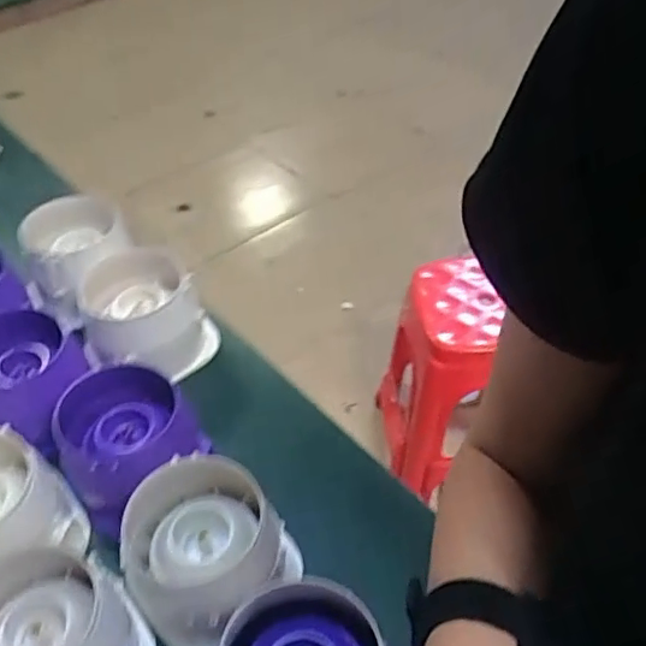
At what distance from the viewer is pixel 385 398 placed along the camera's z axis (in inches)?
67.01

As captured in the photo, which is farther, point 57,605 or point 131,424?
point 131,424

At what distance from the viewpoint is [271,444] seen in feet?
2.253

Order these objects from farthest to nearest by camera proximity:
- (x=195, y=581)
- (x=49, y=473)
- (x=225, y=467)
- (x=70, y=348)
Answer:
1. (x=70, y=348)
2. (x=49, y=473)
3. (x=225, y=467)
4. (x=195, y=581)

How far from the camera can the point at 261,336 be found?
2098mm

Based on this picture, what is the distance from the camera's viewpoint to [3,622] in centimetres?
49.5

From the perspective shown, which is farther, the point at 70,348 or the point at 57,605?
the point at 70,348

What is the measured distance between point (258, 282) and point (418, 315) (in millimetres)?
768

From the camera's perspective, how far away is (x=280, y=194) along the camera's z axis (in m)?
2.420

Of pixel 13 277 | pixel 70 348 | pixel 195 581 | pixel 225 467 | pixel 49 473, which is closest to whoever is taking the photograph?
pixel 195 581

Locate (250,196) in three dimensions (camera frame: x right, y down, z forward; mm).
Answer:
(-246, -420, 2359)

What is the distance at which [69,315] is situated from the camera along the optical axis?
799mm

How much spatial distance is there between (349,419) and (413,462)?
0.298m

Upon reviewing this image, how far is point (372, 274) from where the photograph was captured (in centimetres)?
207.3

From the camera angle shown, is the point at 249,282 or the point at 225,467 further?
the point at 249,282

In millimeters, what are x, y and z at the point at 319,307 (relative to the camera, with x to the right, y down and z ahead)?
(-11, -41, 2120)

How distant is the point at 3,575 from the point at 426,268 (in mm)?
1030

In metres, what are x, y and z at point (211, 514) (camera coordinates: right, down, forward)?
(-0.096, 0.167, 0.571)

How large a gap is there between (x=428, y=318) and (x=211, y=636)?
2.923 feet

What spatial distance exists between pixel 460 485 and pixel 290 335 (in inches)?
71.10

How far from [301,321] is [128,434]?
1.488 meters

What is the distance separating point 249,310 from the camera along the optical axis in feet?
6.673

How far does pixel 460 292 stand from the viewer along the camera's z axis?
4.381 feet
